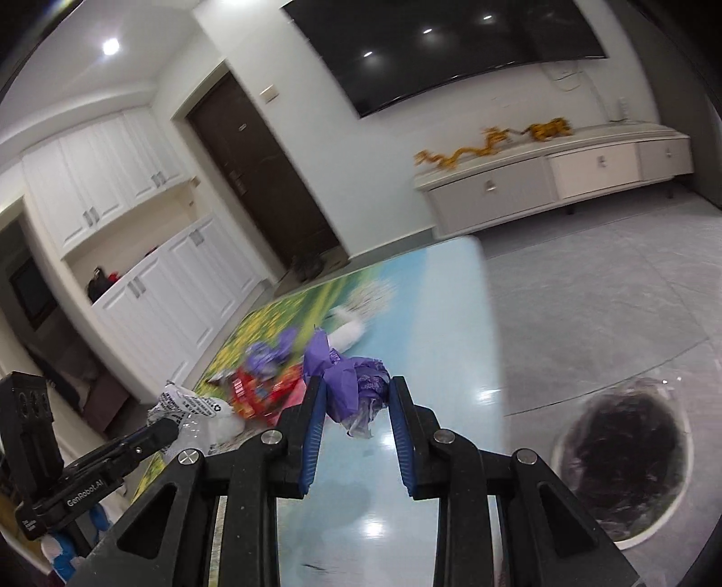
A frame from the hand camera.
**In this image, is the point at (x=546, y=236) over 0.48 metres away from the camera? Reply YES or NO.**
YES

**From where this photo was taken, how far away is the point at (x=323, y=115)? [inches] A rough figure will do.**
~48 inches

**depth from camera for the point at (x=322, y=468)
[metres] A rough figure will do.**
~0.23 metres

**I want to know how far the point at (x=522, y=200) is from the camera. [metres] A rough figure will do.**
~1.03 metres

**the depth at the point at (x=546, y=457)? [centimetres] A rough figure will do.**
~46 centimetres

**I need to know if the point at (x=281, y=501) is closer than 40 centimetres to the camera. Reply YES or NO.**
YES

